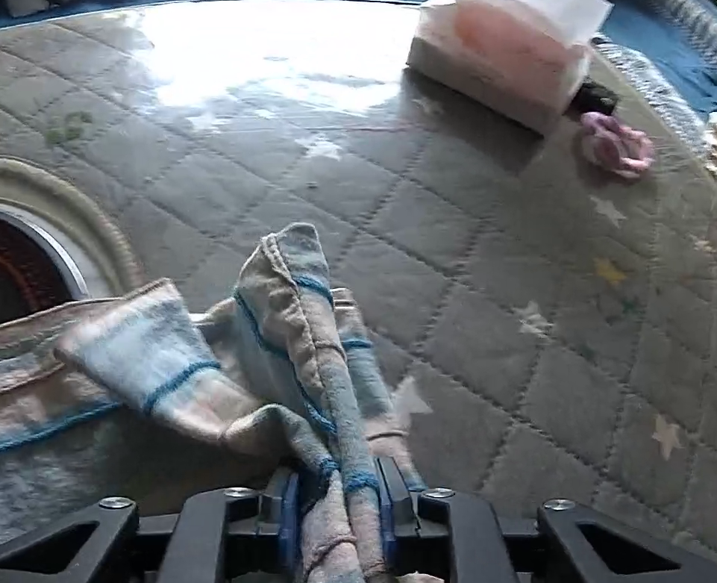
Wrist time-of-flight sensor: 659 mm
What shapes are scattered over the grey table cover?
Small stars are scattered over it.

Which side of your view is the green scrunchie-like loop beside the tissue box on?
It's on the right, but it's pink, not green.

The pink scrunchie at (621, 145) is how far from the camera? Use a full sentence.
The distance between the lens and the pink scrunchie at (621, 145) is 14.8 in.

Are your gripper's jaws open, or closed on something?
They are closed, pinching a piece of cloth.

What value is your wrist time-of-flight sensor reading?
659 mm

Relative to the camera, is the surface at (684, 161) nearer than the tissue box at (505, 48)? True or false?
False

